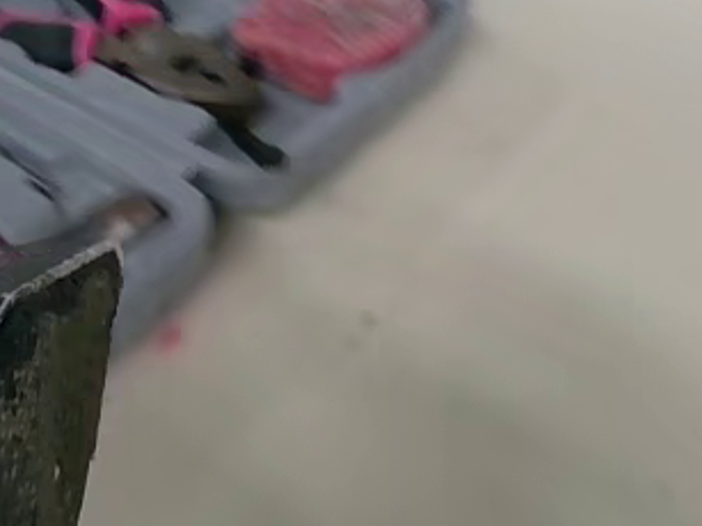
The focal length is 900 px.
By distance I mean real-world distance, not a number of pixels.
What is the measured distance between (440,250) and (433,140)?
0.148 feet

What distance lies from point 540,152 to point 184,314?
11.1 cm

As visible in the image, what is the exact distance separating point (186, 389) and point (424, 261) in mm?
68

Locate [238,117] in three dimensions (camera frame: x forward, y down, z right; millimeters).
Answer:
(263, -43, -33)

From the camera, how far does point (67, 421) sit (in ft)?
0.274

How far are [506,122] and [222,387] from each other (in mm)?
121

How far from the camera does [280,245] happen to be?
0.237 meters

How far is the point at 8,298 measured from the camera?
0.233 feet

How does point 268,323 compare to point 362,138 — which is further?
point 362,138

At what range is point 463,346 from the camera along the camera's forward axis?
21.1cm

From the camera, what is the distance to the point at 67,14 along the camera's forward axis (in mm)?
308

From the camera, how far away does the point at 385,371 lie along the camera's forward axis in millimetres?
207

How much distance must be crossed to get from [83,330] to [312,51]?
0.201 m

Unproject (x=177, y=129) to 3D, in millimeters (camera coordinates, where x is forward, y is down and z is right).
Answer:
(252, -38, -50)

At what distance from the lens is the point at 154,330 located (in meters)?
0.219

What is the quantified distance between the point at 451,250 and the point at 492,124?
0.177 ft

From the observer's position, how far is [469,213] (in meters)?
0.241

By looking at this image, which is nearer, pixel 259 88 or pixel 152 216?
pixel 152 216

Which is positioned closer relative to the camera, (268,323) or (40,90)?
(268,323)

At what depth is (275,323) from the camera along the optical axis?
21.7 cm

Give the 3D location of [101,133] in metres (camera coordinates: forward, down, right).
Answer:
(0.252, -0.037, -0.071)
